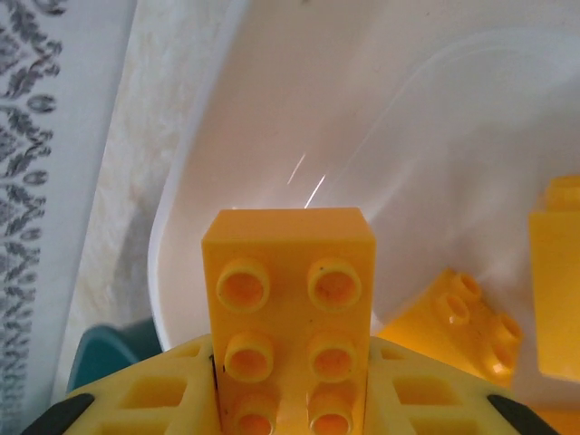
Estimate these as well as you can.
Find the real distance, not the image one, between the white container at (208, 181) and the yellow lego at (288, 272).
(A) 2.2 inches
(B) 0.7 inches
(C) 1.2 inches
(A)

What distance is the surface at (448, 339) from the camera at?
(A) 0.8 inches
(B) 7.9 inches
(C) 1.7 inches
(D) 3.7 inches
(D)

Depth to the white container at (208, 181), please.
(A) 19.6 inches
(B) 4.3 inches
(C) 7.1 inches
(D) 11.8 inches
(B)

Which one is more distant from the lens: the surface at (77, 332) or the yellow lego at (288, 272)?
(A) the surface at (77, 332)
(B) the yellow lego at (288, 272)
(A)

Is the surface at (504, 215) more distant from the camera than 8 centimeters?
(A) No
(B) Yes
(B)

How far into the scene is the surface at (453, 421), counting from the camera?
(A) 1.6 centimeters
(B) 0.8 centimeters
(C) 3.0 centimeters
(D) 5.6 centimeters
(D)

